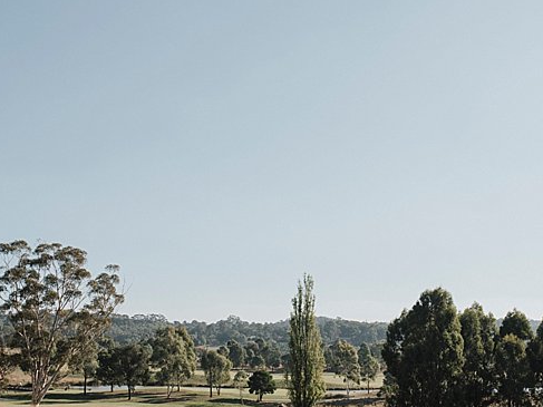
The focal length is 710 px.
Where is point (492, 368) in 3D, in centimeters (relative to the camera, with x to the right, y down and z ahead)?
(1846, 1382, 5872)

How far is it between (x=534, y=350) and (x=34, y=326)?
5085cm

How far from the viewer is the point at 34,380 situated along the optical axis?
7550 centimetres

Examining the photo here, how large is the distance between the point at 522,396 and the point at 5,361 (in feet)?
173

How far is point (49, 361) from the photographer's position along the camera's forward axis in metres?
78.1

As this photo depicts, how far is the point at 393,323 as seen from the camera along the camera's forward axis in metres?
67.2

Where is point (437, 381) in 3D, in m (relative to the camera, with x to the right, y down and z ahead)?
(13.42, 14.43, 56.83)

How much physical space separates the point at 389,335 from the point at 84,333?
33.9 metres

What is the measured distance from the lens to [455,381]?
5700 centimetres

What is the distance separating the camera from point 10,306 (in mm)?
75859

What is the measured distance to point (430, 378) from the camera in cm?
5700

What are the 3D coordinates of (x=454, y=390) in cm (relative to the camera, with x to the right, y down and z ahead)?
(1479, 1516, 5683)

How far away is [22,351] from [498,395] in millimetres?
49206

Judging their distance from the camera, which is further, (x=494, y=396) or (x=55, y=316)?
(x=55, y=316)

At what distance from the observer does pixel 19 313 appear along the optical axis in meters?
75.7

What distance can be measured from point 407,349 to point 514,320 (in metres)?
11.3

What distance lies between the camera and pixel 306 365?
54.5 meters

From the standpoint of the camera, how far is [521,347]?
5836 cm

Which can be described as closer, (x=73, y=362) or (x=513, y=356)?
(x=513, y=356)

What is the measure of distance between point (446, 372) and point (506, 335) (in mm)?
8067
